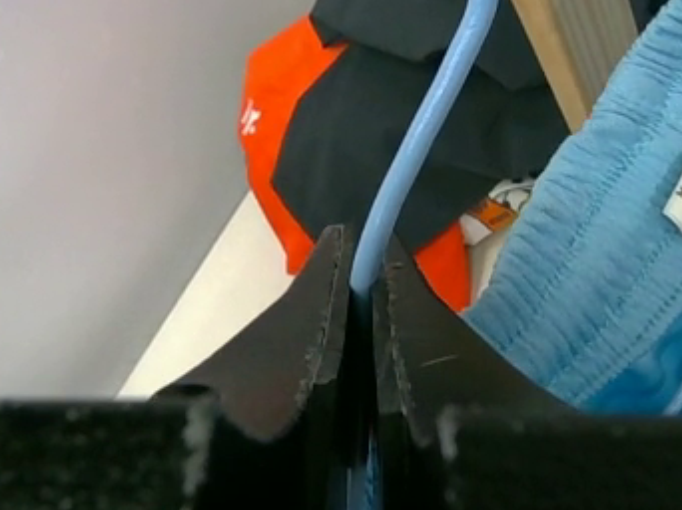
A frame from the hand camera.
Estimate the camera's range to pixel <367, 172>. (in cm) 61.7 cm.
Distance from camera to pixel <340, 164>: does it exceed 40 cm? Yes.
What's the camera depth reading for pixel <200, 279>? (in cm) 88.6 cm.
Which is at a greater distance from the camera, pixel <523, 172> or pixel <367, 271>? Pixel <523, 172>.
Need depth of pixel <361, 108> from the camera. (in cm) 61.3 cm.
